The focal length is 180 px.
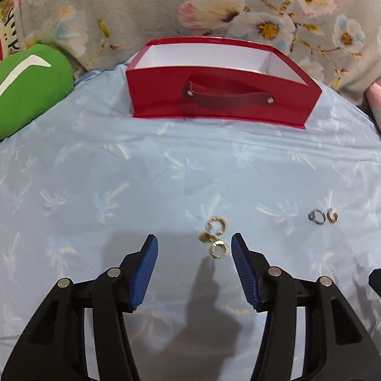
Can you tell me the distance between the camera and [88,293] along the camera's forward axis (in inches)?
2.57

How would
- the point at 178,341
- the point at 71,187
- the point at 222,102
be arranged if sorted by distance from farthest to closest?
the point at 222,102
the point at 71,187
the point at 178,341

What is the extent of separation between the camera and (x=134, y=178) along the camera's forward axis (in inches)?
7.79

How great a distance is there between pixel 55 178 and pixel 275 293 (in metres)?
0.262

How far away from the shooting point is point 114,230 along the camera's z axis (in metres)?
0.159

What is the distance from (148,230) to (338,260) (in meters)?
0.206

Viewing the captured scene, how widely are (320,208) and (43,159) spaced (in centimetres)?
40.7

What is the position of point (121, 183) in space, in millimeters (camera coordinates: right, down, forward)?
(-77, -8, 193)

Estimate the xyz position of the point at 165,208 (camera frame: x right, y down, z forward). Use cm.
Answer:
(-2.4, 1.8, 17.6)

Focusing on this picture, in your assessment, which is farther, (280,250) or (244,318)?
(280,250)

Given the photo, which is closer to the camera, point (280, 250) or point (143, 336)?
point (143, 336)

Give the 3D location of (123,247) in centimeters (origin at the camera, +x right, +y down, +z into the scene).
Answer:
(-6.0, 5.1, 14.8)

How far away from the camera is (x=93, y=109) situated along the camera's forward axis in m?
0.289

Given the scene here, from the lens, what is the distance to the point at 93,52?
0.371 metres

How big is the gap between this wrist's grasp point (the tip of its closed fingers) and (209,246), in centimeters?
3.1

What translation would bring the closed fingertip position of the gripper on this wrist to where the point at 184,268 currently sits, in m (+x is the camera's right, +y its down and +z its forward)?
(-0.007, 0.030, 0.010)

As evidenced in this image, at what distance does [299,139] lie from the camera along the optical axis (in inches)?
10.19

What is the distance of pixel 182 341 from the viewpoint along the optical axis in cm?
10.2

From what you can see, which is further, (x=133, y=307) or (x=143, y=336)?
(x=143, y=336)

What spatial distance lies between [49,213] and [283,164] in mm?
303

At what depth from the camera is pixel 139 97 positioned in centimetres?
24.8

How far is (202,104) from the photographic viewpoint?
0.245 meters

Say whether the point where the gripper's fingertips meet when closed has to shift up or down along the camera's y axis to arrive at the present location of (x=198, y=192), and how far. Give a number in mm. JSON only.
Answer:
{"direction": "up", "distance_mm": 32}

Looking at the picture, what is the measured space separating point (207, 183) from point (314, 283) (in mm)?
147

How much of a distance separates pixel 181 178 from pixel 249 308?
14.7 cm

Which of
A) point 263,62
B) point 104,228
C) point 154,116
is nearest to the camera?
point 104,228

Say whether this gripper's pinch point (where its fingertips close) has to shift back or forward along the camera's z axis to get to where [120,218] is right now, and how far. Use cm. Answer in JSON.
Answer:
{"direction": "forward", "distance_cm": 3.6}
